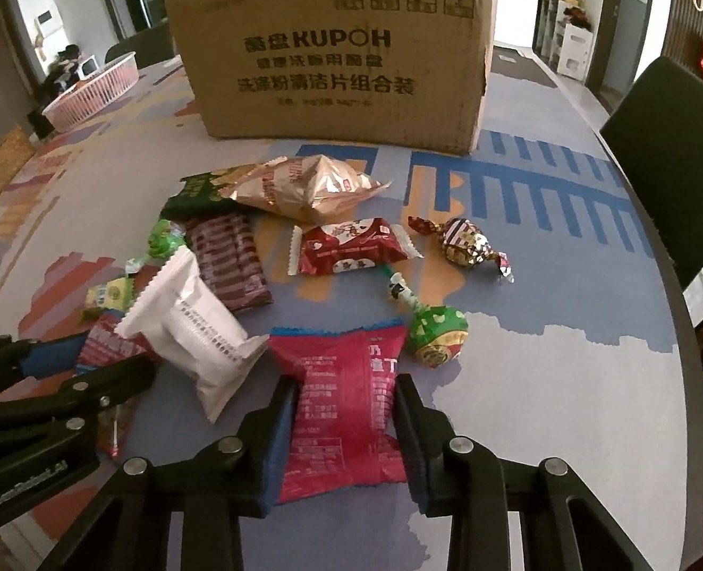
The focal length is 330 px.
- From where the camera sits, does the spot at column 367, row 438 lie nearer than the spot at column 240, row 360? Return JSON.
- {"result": true}
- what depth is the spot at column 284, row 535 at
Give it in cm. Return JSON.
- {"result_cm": 10.2}
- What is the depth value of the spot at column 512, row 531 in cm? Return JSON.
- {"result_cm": 9.6}
